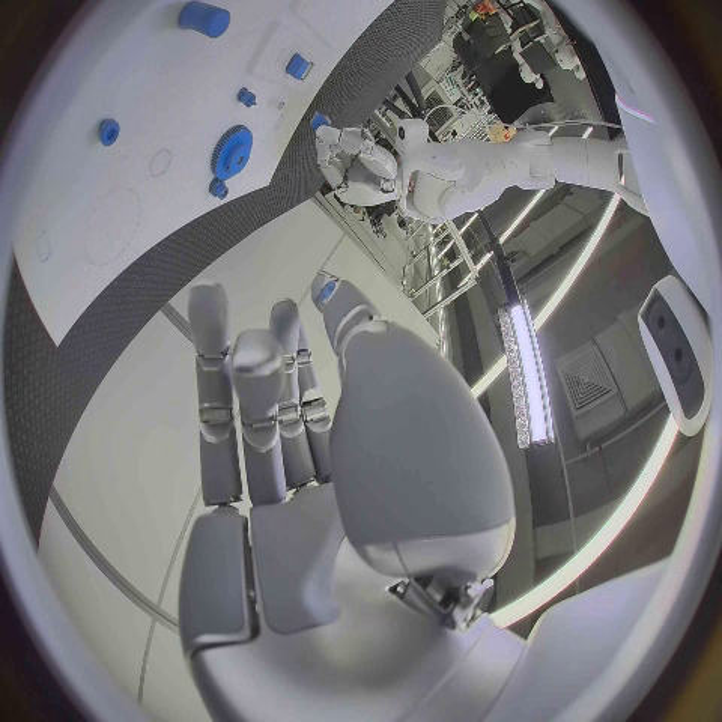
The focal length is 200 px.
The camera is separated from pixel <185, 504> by 90.1 centimeters.
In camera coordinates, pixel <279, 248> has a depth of 123.1 centimeters.
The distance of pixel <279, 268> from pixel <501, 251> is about 124.7 centimeters.
